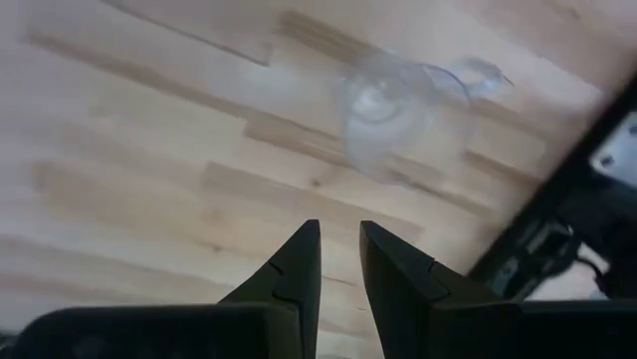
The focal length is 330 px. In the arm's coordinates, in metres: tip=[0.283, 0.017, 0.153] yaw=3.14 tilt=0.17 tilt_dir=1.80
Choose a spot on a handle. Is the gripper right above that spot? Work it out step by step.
Handle: pixel (490, 85)
Spot straight below the gripper: (323, 97)
Error right in the picture ≈ 0.134 m
Error up in the picture ≈ 0.007 m
Picture right, in the arm's axes = (cos(yaw), sin(yaw)) = (cos(3.14), sin(3.14)) = (-1.000, 0.002)
Picture up, in the arm's axes = (-sin(yaw), cos(yaw)) = (-0.002, -1.000)
Move = error right × picture right + error up × picture up = 0.134 × (-1.000, 0.002) + 0.007 × (-0.002, -1.000) = (-0.134, -0.007) m
New position = tip + move = (0.283, 0.017) + (-0.134, -0.007) = (0.149, 0.010) m
Length of the move = √((-0.134)² + (-0.007)²) = 0.134 m
Lined up (within 0.02 m)? 0.134 ≥ 0.02, so no
